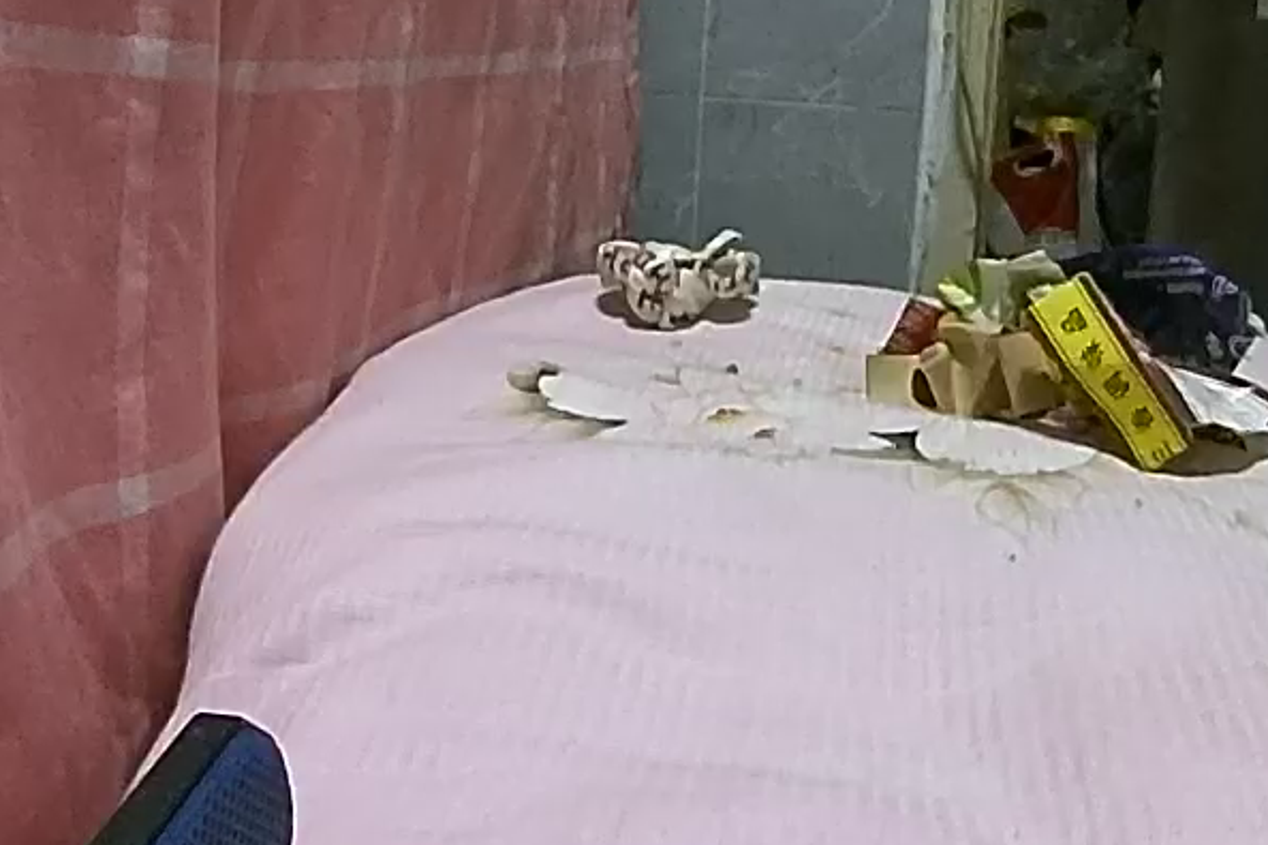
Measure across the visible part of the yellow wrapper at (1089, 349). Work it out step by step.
Real size ~ 6.3 cm
Endpoints: (1037, 287), (1181, 457)
Apparent size = sqrt((1181 - 1037)**2 + (457 - 287)**2) = 223 px
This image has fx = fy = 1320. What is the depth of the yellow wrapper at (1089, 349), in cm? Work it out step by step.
Depth = focal length * real size / apparent size = 1320 * 6.3 / 223 = 37.3 cm
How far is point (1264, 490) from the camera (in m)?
0.333
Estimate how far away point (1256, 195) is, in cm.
135.1
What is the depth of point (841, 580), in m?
0.288
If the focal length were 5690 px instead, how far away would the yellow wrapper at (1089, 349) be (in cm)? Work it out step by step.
Depth = focal length * real size / apparent size = 5690 * 6.3 / 223 = 160.7 cm
